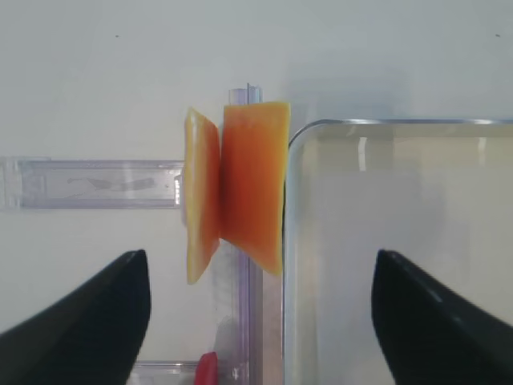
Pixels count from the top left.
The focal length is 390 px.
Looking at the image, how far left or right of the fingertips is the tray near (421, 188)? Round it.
12 centimetres to the right

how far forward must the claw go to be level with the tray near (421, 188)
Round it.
15 centimetres

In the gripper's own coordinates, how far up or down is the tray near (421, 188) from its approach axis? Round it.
4 centimetres down

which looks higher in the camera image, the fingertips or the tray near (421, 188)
the tray near (421, 188)

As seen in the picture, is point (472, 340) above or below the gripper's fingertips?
below

